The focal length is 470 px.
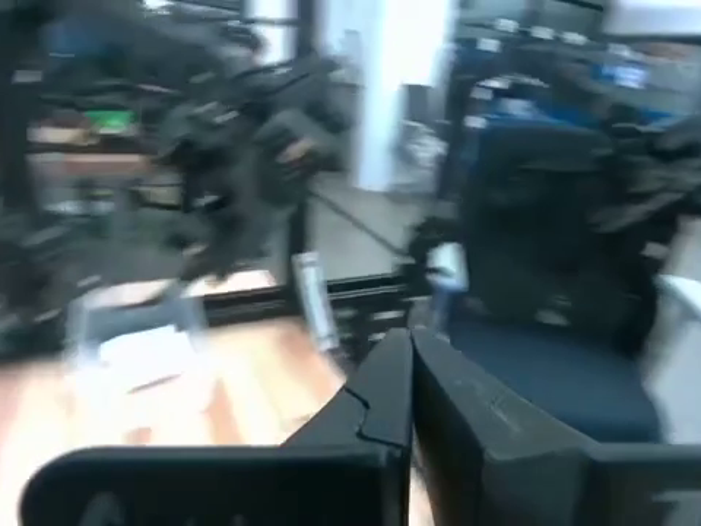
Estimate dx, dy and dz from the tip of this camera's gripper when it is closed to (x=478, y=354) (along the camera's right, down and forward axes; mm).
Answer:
(345, 237, 1206)

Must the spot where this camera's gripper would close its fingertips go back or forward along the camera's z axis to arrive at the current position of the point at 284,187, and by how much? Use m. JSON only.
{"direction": "forward", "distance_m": 0.300}

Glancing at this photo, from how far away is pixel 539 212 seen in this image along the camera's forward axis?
4.452 feet

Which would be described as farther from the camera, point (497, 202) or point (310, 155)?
point (497, 202)

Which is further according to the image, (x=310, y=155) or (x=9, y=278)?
(x=9, y=278)

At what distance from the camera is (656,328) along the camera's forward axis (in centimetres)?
129.2

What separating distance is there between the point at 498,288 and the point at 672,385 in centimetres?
144.1

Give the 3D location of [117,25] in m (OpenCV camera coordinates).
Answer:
(-0.225, -0.229, 0.465)

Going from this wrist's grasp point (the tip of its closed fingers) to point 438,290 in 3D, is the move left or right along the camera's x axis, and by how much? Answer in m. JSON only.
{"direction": "right", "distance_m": 0.164}

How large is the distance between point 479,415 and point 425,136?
6.118 metres

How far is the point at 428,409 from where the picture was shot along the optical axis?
84 millimetres

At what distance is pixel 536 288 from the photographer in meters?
1.446

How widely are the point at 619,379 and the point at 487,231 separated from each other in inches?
21.54

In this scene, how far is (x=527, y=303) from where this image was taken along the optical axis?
1.475 metres

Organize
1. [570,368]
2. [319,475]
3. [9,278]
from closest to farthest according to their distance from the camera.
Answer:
[319,475]
[9,278]
[570,368]

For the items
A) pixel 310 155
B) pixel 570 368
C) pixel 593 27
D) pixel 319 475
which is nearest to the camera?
pixel 319 475

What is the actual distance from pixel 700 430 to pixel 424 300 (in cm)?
180.2

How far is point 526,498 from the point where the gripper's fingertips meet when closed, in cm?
6.3

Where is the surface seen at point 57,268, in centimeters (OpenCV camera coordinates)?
(-36.5, 0.6, 60.1)

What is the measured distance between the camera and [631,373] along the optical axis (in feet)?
4.169

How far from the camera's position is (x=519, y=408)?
0.067 meters

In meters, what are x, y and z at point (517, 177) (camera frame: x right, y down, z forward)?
(0.481, -0.246, 1.339)

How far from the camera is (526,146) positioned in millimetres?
1308

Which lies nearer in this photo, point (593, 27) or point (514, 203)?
point (514, 203)

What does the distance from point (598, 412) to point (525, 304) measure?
1.461ft

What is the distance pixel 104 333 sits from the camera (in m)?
0.653

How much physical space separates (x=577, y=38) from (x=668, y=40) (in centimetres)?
81.2
